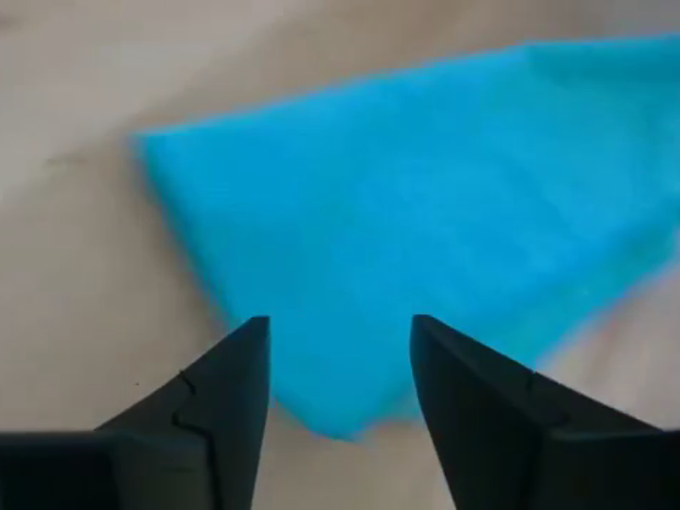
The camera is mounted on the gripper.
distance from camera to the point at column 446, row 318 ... 207 mm
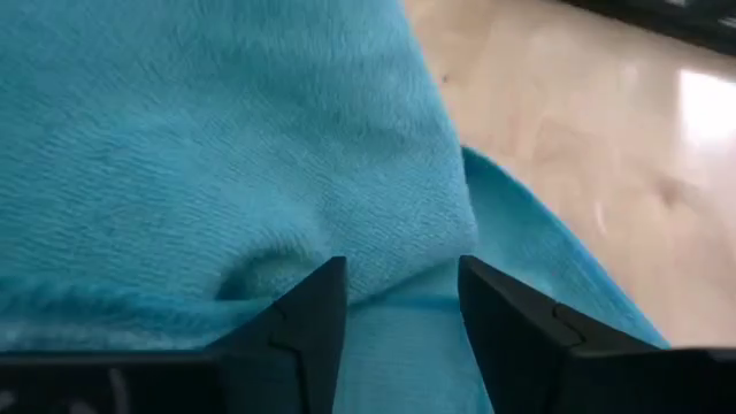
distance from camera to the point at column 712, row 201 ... 193 mm
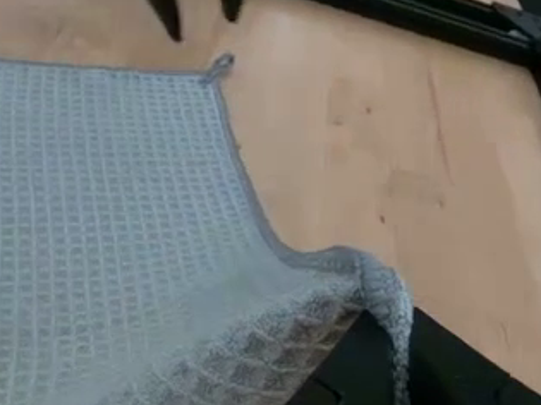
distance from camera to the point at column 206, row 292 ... 274 mm
